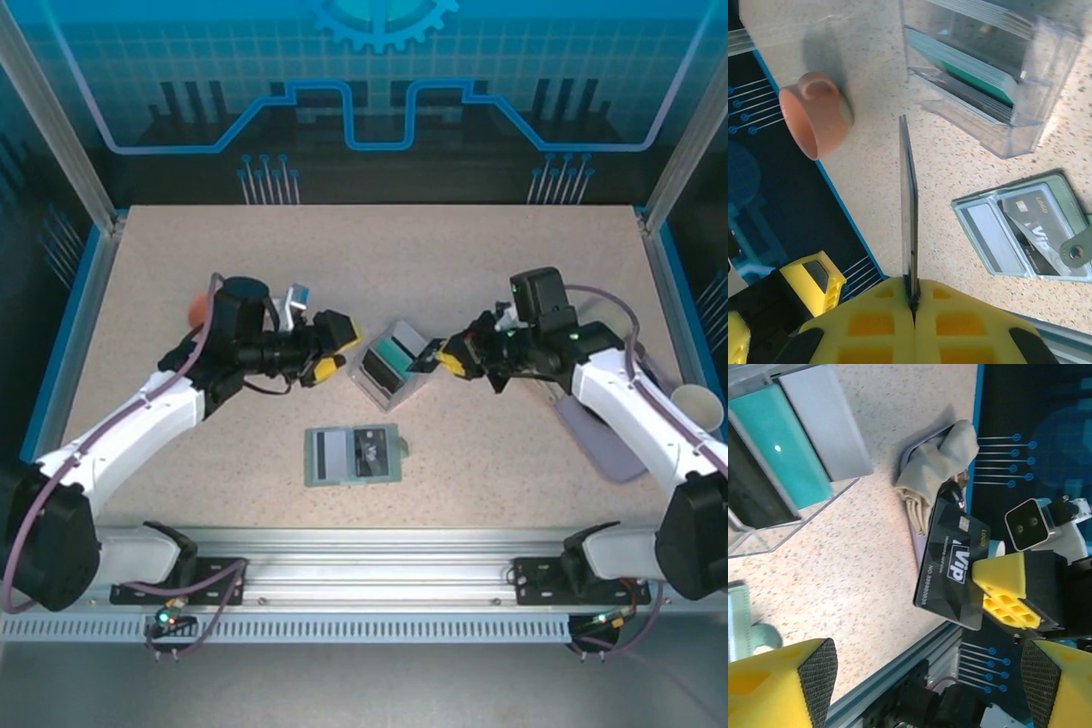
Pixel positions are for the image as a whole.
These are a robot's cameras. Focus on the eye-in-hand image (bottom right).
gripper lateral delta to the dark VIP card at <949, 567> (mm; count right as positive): +14
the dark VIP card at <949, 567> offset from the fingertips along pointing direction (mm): 108
